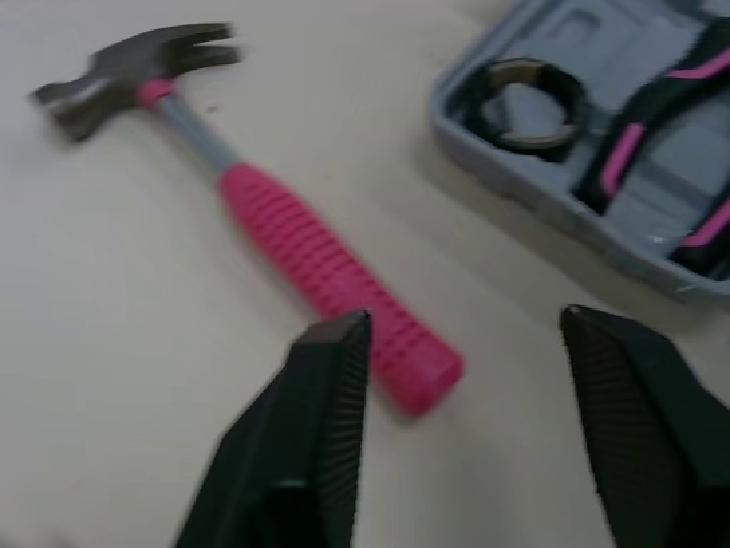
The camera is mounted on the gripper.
gripper aperture needed for the small black tape roll?
1.8 inches
Tell me the distance between the small black tape roll at (537, 74) and the hammer at (131, 74).
6.3 inches
The tool case at (611, 20) — depth?
8.1 inches
